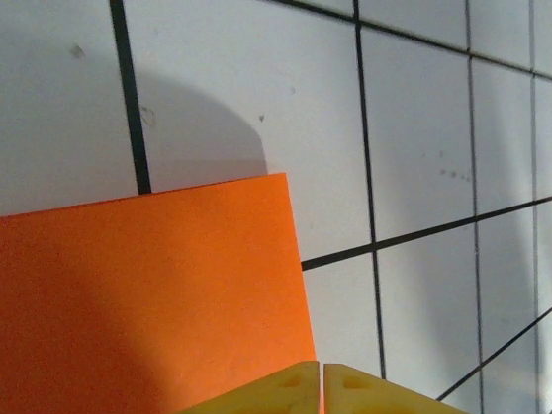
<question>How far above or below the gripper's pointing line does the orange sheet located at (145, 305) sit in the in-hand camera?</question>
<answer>0.010 m up</answer>
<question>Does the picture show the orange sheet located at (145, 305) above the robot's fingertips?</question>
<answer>yes</answer>
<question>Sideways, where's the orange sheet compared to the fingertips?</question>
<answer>0.047 m left</answer>
